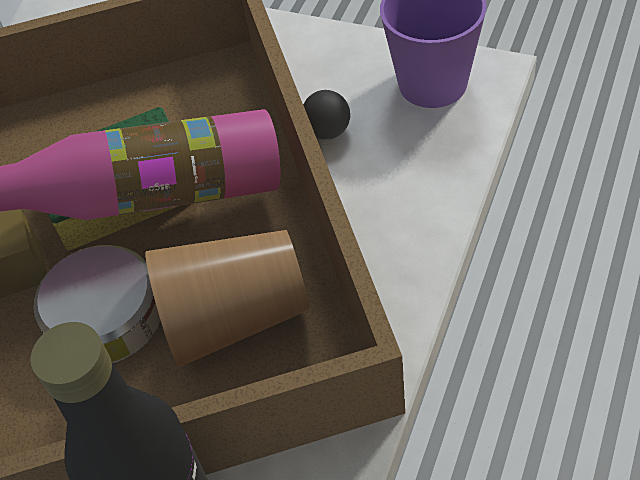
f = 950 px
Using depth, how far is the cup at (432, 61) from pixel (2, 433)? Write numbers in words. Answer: forty-one centimetres
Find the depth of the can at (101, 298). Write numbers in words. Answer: sixty-five centimetres
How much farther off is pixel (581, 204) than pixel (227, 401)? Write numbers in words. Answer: one hundred thirty-two centimetres
